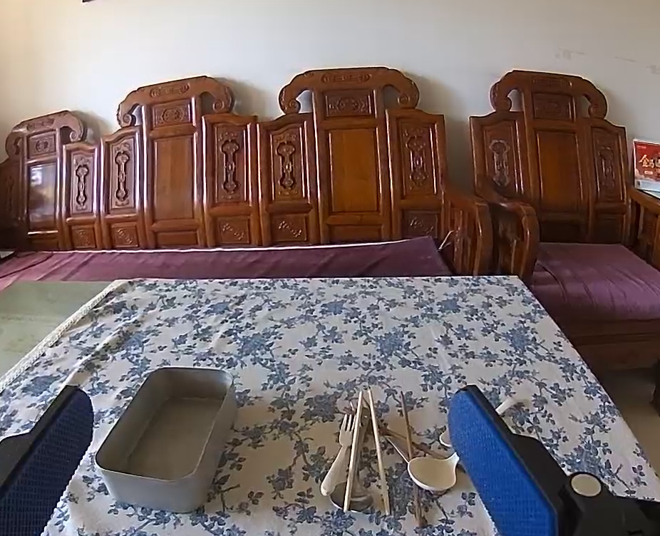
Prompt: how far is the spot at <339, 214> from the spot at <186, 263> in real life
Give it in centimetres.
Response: About 57.9 cm, straight-line.

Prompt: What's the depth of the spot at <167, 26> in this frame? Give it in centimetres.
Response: That's 153.1 cm.

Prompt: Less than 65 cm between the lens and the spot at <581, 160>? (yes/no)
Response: No.

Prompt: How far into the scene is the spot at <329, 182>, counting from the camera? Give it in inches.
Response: Its depth is about 62.8 in.

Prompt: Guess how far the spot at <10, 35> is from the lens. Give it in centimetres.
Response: The spot at <10, 35> sits about 153.3 cm away.

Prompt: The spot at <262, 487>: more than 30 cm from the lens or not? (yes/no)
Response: Yes.

